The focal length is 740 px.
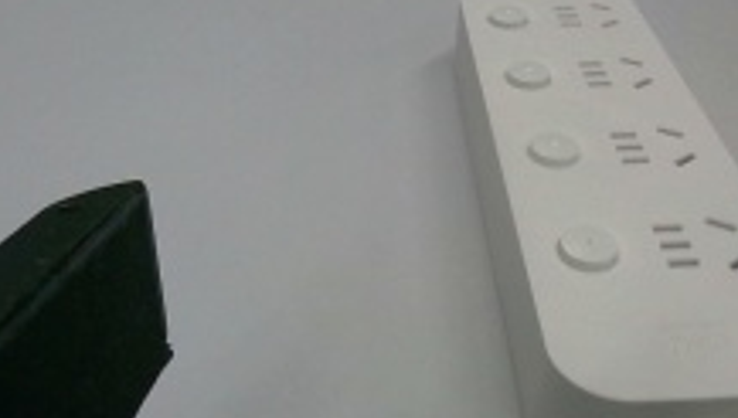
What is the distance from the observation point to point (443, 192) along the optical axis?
252mm

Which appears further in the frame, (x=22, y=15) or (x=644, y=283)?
(x=22, y=15)

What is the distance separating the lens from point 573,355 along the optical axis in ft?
0.512

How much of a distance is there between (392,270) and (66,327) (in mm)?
151

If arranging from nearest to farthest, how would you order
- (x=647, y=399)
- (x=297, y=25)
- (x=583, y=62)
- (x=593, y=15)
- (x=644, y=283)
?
(x=647, y=399), (x=644, y=283), (x=583, y=62), (x=593, y=15), (x=297, y=25)

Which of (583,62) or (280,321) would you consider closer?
(280,321)

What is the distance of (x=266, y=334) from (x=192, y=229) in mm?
56

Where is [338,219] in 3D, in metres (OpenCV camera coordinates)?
(-0.010, 0.004, 0.245)

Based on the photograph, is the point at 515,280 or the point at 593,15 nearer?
the point at 515,280

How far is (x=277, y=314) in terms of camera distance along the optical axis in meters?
0.213

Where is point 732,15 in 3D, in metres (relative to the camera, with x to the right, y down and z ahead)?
(0.173, -0.092, 0.347)

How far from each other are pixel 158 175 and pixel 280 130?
0.160 ft

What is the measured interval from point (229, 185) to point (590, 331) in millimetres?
146

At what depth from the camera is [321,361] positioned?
19.7 cm

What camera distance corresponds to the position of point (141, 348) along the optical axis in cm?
9.4

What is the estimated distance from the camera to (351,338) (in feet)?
0.669

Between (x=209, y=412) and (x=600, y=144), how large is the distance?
0.133 m

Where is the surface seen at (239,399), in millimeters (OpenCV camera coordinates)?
(-33, 49, 190)

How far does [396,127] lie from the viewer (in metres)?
0.286

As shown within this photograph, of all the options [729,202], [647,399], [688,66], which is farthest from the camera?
[688,66]

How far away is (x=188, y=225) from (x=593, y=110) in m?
0.136

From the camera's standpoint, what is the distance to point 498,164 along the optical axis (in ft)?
0.700

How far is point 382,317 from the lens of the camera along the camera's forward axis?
20.9 cm
